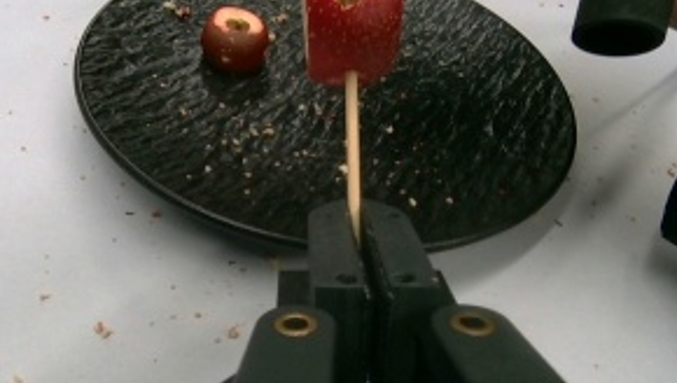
what's the real distance the surface at [512, 339] to the small round red fruit seen at [234, 38]
Report lengths in inches.
Roughly 7.2 in.
distance camera the surface at [227, 318]
Report lengths in inches.
Around 6.0 in.
Is the surface at [218, 178] nearer the camera than the small round red fruit seen at [234, 38], or is it the reverse?
The surface at [218, 178] is nearer the lens.
Can you tell how far the surface at [183, 159] is from the camera in inches?
6.8 in or so.
i need the depth for the surface at [631, 234]
Report lengths in inches.
I'd estimate 8.3 in.
Where along the depth axis is the surface at [183, 297], counting from the camera in inches?
Maybe 6.1 in.
Range to the surface at [512, 339] in inches?
2.7 in.
The surface at [542, 10] and the surface at [183, 297]: distance in inches?
Roughly 11.9 in in a straight line.
